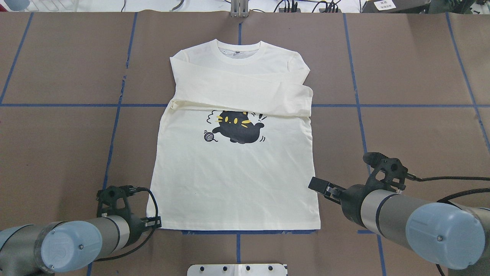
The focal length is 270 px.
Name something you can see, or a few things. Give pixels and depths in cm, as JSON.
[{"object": "aluminium frame post", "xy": [239, 8], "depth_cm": 98.9}]
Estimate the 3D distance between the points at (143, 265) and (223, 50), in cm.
73.2
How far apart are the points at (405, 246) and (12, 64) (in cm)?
125.8
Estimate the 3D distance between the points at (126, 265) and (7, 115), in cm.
63.3
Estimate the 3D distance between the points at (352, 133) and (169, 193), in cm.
60.1
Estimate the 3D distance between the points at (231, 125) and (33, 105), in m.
0.665
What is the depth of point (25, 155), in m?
0.825
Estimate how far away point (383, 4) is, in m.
1.101
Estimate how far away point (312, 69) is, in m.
0.949
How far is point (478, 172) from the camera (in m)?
0.828
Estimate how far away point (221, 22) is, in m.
1.022
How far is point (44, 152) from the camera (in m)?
0.829
